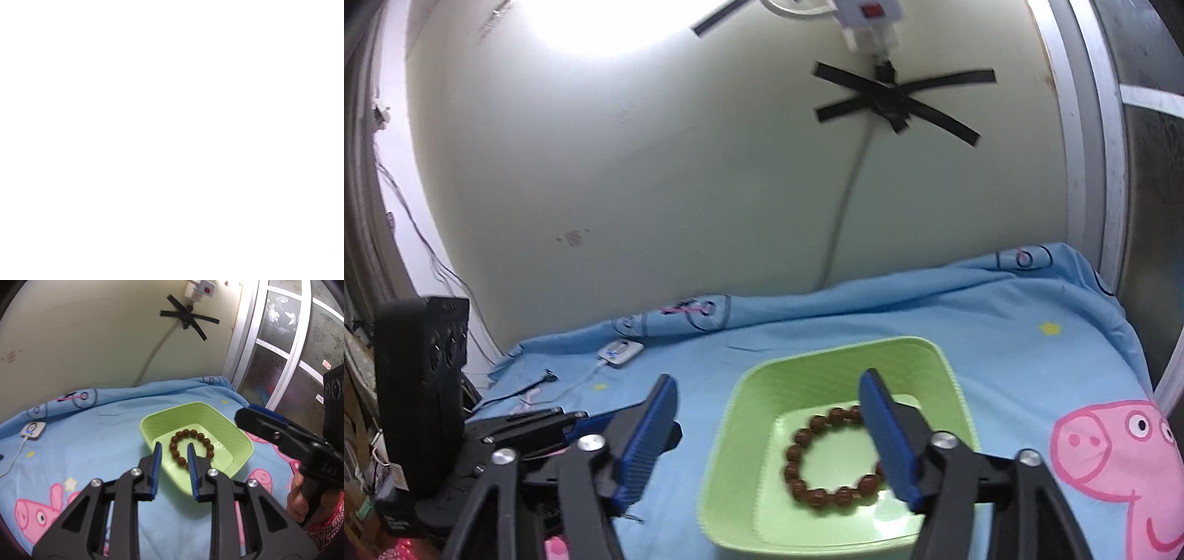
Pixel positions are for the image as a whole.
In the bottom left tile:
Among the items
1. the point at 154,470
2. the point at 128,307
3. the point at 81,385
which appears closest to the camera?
the point at 154,470

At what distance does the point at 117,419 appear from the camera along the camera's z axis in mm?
293

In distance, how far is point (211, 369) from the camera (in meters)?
0.509

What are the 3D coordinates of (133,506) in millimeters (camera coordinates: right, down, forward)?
(-20, 45, 53)

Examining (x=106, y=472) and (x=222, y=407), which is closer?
(x=106, y=472)

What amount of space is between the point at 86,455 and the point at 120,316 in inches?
12.32

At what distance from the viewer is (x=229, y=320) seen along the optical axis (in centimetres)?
38.8

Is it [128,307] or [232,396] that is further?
[232,396]

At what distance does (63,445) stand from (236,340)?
2.180ft

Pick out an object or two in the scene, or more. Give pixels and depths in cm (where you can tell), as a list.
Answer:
- brown wooden bead bracelet (206, 442)
- shallow green plastic tray (245, 439): 23.5 cm

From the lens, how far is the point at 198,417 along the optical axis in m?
0.315

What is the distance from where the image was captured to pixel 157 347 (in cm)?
33.7

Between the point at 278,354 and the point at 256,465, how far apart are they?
41.9cm

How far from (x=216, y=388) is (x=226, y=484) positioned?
0.434 m

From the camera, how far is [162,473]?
0.699 ft

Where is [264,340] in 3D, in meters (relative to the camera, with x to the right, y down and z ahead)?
(0.366, -0.306, 0.373)

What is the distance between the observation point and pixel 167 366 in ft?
1.288

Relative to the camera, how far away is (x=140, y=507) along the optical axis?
0.161m
